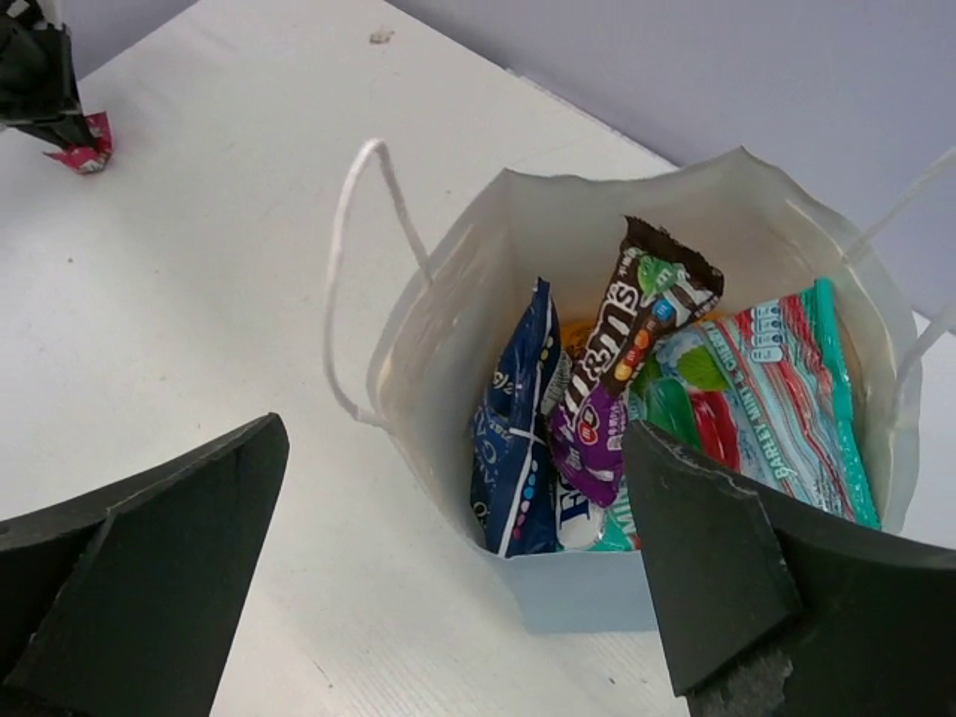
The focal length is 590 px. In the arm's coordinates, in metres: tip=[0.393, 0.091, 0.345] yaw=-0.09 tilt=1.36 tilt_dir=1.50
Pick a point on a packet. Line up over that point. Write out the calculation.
Packet: at (662, 287)
Spot straight below the gripper: (491, 542)
Error right in the picture ≈ 0.075 m
Error up in the picture ≈ 0.081 m
Picture right, in the arm's axes = (cos(yaw), sin(yaw)) = (cos(-0.09), sin(-0.09)) = (0.996, -0.090)
Picture up, in the arm's axes = (-sin(yaw), cos(yaw)) = (0.090, 0.996)
Move = error right × picture right + error up × picture up = 0.075 × (0.996, -0.090) + 0.081 × (0.090, 0.996) = (0.082, 0.074) m
Goal = tip + move = (0.393, 0.091) + (0.082, 0.074) = (0.475, 0.165) m
Length of the move = √(0.082² + 0.074²) = 0.110 m
Lined up before moving (within 0.02 m)? 0.110 ≥ 0.02, so no
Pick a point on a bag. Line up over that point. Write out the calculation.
Bag: at (732, 208)
Spot straight below the gripper: (491, 542)
Error right in the picture ≈ 0.122 m
Error up in the picture ≈ 0.143 m
Picture right, in the arm's axes = (cos(yaw), sin(yaw)) = (cos(-0.09), sin(-0.09)) = (0.996, -0.090)
Picture up, in the arm's axes = (-sin(yaw), cos(yaw)) = (0.090, 0.996)
Move = error right × picture right + error up × picture up = 0.122 × (0.996, -0.090) + 0.143 × (0.090, 0.996) = (0.134, 0.131) m
Goal = tip + move = (0.393, 0.091) + (0.134, 0.131) = (0.527, 0.222) m
Length of the move = √(0.134² + 0.131²) = 0.187 m
Lined up before moving (within 0.02 m)? 0.187 ≥ 0.02, so no
